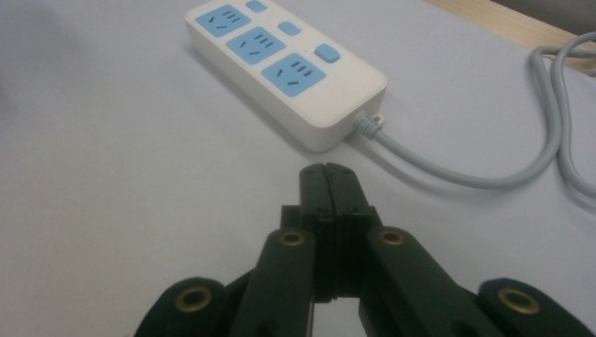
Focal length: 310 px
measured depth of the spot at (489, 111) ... 239 millimeters.
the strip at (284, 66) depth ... 216 millimeters.
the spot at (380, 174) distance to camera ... 205 millimeters.
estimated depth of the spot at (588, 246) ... 183 millimeters.
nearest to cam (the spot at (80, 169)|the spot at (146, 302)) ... The spot at (146, 302).
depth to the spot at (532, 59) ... 268 millimeters.
